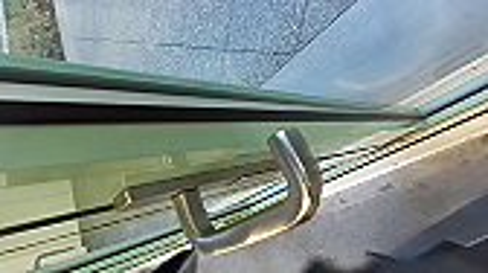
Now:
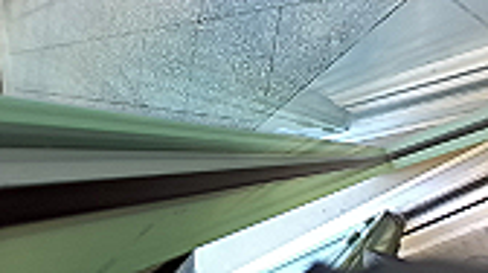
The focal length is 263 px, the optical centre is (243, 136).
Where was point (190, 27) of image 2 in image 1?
out of view
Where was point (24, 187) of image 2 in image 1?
on the gripper
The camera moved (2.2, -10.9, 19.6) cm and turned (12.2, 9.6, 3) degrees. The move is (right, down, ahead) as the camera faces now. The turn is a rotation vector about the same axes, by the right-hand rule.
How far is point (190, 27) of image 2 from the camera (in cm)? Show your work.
Same point in image 1: out of view, so can't triangulate
Depth by eye ≈ 129.0 cm
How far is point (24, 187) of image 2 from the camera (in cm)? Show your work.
Same point in image 1: it moves with the camera, so can't triangulate
Depth by eye ≈ 11.9 cm
